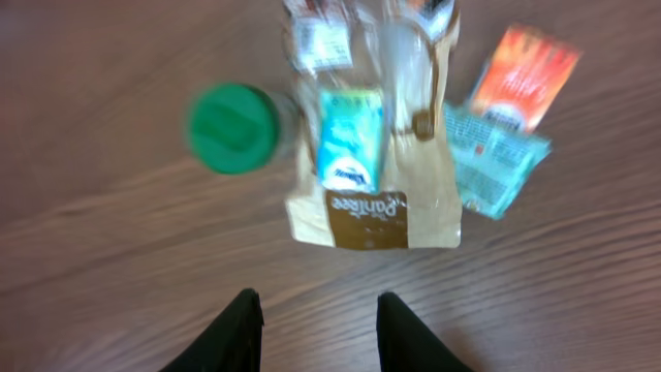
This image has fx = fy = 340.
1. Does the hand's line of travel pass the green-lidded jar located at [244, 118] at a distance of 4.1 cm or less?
no
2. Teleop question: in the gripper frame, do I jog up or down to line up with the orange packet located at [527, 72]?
In the gripper's own frame, pointing straight at the orange packet located at [527, 72] requires the gripper to move up.
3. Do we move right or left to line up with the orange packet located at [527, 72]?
For the orange packet located at [527, 72], it's right.
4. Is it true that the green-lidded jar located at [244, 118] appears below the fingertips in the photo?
No.
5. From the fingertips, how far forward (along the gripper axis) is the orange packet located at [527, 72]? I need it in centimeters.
Roughly 17.9 cm ahead of the tips.
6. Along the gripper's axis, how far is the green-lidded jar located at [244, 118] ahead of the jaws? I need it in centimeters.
The green-lidded jar located at [244, 118] is 16.2 cm ahead.
